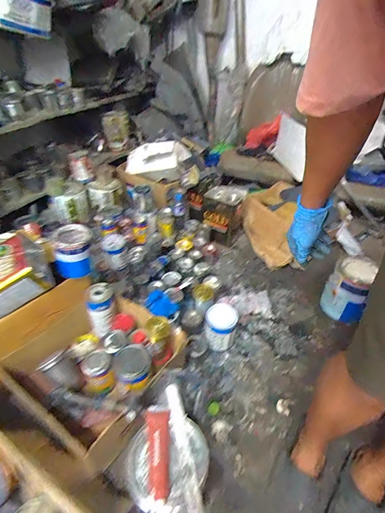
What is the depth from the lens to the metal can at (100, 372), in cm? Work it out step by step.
Opposite edges: (99, 348), (99, 395)
Physical size across the line of sight ≈ 13.6 cm
Size in pixels = 395 − 348 = 47 px
Focal length ≈ 290 px
Distance from the camera = focal length × physical size / size in pixels = 290 × 13.6 / 47 = 83.9 cm
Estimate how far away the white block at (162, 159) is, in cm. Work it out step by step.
Opposite edges: (126, 163), (191, 153)
Physical size across the line of sight ≈ 35.3 cm
Size in pixels = √((191 − 126)² + (163 − 153)²) = 66 px
Distance from the camera = focal length × physical size / size in pixels = 290 × 35.3 / 66 = 155.1 cm
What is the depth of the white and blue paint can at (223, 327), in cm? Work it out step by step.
Opposite edges: (221, 302), (221, 352)
Physical size across the line of sight ≈ 17.2 cm
Size in pixels = 352 − 302 = 50 px
Distance from the camera = focal length × physical size / size in pixels = 290 × 17.2 / 50 = 99.8 cm
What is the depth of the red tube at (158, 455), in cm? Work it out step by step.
Opposite edges: (155, 408), (157, 501)
Physical size across the line of sight ≈ 18.5 cm
Size in pixels = √((157 − 155)² + (501 − 408)²) = 93 px
Distance from the camera = focal length × physical size / size in pixels = 290 × 18.5 / 93 = 57.7 cm
